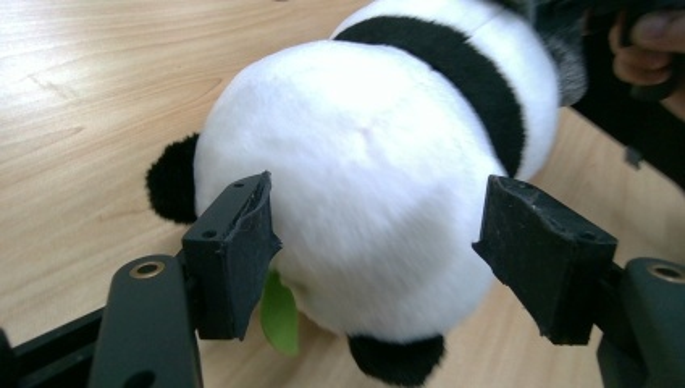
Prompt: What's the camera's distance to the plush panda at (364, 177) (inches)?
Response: Around 4.8 inches

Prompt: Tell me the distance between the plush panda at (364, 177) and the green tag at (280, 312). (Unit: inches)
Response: Around 2.3 inches

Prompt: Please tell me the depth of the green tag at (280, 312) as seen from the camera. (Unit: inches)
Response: Around 5.1 inches

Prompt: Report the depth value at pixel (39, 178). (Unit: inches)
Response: Around 6.7 inches

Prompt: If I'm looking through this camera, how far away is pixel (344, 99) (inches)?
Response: Around 5.1 inches

